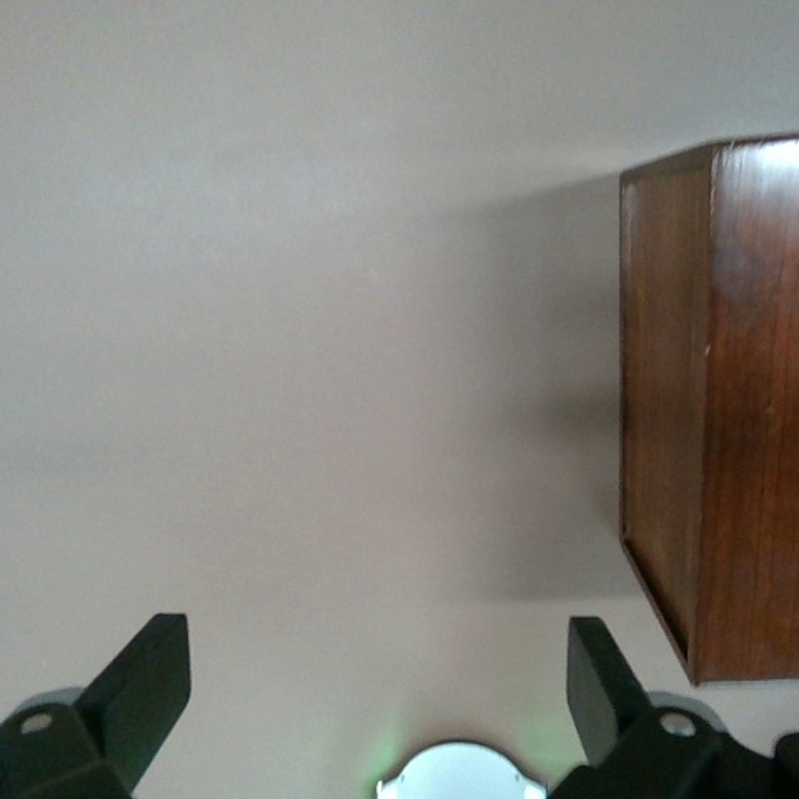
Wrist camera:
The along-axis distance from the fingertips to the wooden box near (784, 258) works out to 20.2 centimetres.
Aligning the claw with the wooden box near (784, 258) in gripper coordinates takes 21.3 centimetres right and 12.7 centimetres up.
